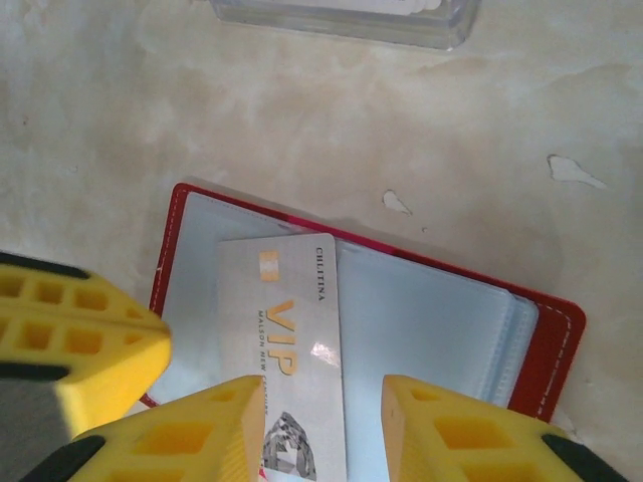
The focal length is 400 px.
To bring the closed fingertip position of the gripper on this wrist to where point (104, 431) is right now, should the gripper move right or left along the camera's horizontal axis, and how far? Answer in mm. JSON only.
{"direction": "left", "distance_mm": 37}

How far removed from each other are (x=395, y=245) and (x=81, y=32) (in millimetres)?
206

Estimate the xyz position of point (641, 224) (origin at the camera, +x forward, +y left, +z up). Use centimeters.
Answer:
(10.5, -8.6, 0.6)

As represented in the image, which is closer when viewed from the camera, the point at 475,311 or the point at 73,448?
the point at 73,448

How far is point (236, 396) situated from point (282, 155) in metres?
0.10

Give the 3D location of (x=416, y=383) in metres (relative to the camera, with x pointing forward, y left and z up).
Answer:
(0.084, -0.020, -0.029)

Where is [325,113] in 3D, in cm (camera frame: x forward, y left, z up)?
(14.7, -0.1, 4.9)

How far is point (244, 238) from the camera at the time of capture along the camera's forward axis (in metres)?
0.15

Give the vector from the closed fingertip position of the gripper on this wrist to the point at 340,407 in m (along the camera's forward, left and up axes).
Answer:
(0.038, -0.006, -0.019)

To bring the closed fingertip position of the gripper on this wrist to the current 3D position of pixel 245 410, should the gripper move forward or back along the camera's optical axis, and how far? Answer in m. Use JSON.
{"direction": "back", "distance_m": 0.020}

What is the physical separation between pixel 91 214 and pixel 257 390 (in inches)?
6.71

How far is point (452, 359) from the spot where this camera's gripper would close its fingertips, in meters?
0.04

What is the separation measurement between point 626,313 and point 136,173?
0.659ft

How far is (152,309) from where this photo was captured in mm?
180

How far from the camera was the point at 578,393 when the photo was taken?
112 mm

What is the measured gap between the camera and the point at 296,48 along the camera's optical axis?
152 mm

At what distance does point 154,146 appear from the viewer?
7.34 inches

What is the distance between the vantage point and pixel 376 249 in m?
0.14

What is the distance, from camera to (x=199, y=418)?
2.76 inches

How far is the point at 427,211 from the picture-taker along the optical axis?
0.13 metres

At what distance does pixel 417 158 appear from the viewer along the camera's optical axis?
13.2cm

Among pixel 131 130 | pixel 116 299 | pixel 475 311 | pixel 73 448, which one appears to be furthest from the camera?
pixel 131 130

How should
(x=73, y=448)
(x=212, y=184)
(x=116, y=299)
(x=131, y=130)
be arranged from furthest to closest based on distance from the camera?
(x=131, y=130) → (x=212, y=184) → (x=116, y=299) → (x=73, y=448)

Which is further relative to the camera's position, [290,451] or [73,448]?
[290,451]

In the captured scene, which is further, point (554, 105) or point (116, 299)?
point (116, 299)

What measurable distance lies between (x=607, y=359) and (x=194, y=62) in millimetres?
189

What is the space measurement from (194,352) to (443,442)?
125mm
